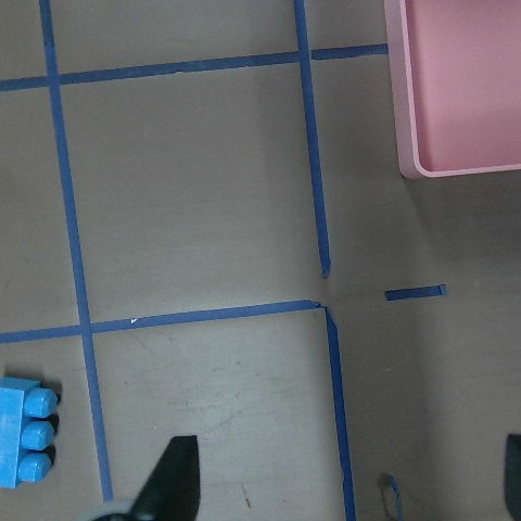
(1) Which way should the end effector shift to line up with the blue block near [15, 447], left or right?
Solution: left
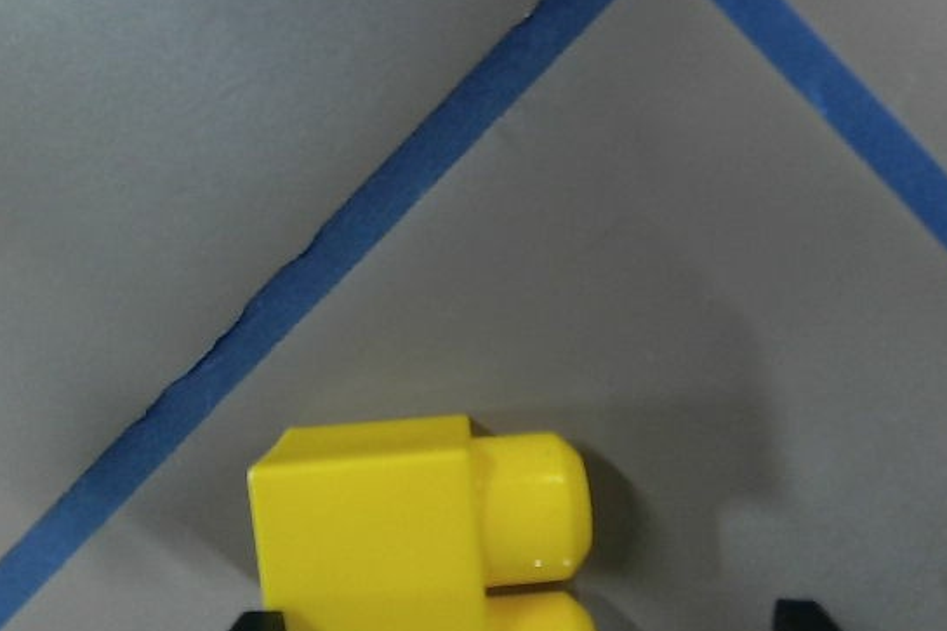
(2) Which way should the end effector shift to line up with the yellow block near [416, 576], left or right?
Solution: left
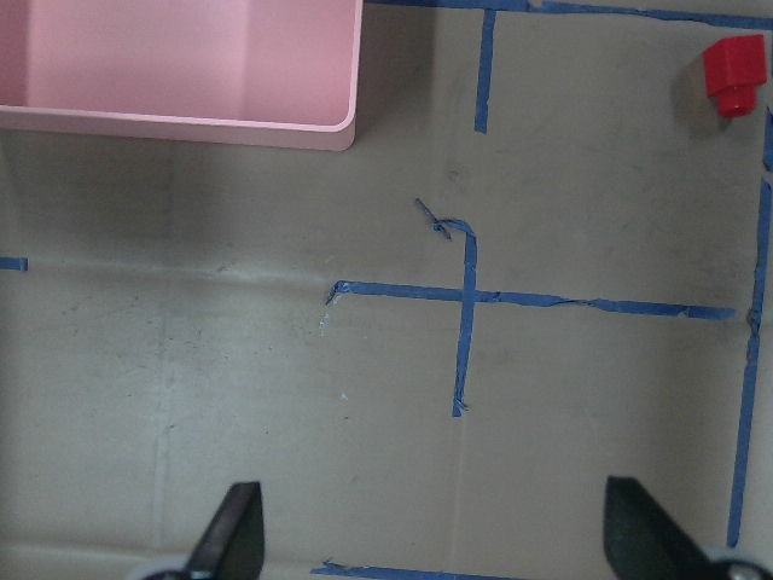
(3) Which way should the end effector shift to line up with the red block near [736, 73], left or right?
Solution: right
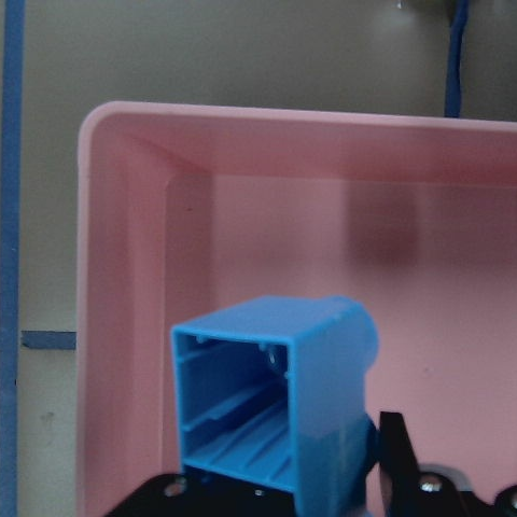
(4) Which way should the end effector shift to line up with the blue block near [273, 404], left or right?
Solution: left
